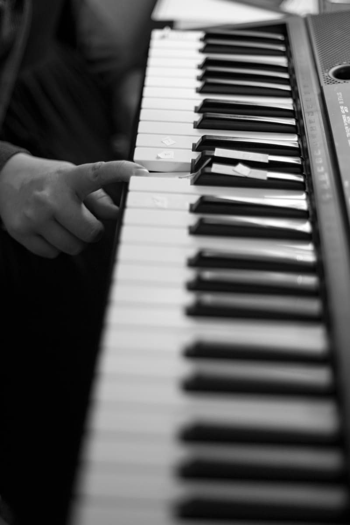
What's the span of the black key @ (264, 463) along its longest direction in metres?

0.088m

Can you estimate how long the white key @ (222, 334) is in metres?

0.132m

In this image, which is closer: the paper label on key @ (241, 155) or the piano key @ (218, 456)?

the piano key

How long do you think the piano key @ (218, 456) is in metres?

0.139m

